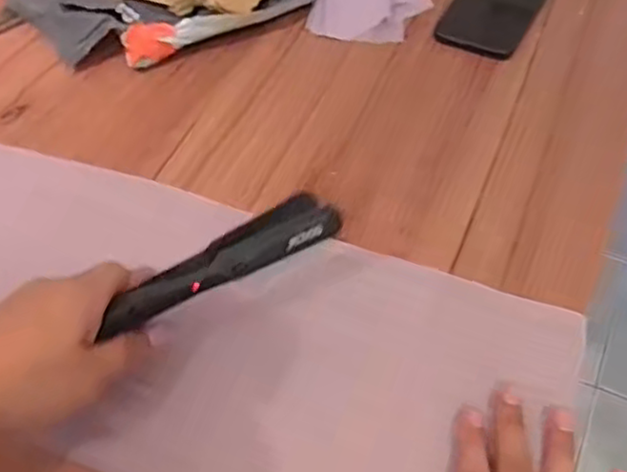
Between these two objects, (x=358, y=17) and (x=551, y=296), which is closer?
(x=551, y=296)

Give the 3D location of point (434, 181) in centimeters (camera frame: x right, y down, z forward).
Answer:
(9.8, -4.4, 55.6)

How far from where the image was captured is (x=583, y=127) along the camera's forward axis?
58.0 centimetres

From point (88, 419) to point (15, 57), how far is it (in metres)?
0.391

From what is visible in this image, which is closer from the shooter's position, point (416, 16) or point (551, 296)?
point (551, 296)

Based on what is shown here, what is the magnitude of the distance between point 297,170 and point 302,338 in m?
0.161

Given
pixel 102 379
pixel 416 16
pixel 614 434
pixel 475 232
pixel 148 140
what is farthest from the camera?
pixel 614 434

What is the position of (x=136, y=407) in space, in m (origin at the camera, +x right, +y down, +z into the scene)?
(-0.117, 0.114, 0.463)

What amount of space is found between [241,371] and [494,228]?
220mm

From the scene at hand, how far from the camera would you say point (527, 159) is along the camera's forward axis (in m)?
0.562

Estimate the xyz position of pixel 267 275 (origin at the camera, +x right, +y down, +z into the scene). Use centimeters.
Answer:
(-3.4, 2.8, 50.4)

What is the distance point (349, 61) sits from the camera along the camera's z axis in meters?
0.651

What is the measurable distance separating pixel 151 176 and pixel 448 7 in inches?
13.49

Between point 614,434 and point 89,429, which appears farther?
point 614,434

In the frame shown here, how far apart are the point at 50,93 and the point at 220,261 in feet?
1.064

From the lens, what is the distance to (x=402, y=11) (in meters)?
0.675

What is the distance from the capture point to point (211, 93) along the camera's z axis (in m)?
0.636

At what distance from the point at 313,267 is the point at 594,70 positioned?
13.21 inches

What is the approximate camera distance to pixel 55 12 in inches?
27.05

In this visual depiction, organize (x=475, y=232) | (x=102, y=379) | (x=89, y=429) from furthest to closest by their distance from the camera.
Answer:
(x=475, y=232)
(x=89, y=429)
(x=102, y=379)

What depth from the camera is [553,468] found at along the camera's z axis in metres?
0.408

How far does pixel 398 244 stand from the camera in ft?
1.715

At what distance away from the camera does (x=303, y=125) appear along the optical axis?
0.603 m
